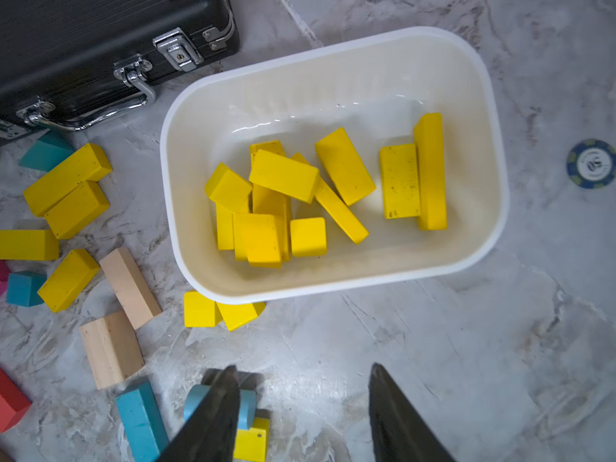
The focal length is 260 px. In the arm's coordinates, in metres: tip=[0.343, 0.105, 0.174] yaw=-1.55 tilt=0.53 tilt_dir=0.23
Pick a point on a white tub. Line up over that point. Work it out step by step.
White tub: at (340, 76)
Where the gripper would land: (325, 295)
Gap right in the picture: about 0.014 m
Gap up in the picture: about 0.175 m
Picture right, in the arm's axes = (cos(yaw), sin(yaw)) = (cos(-1.55), sin(-1.55)) = (0.021, -1.000)
Picture up, in the arm's axes = (-sin(yaw), cos(yaw)) = (1.000, 0.021)
Move = gap right * picture right + gap up * picture up = 0.014 * (0.021, -1.000) + 0.175 * (1.000, 0.021) = (0.175, -0.010) m
New position = tip + move = (0.343, 0.105) + (0.175, -0.010) = (0.518, 0.095) m
Length of the move = sqrt(0.175^2 + (-0.010)^2) = 0.175 m
Lined up to begin with (within 0.02 m)? 0.175 >= 0.02, so no
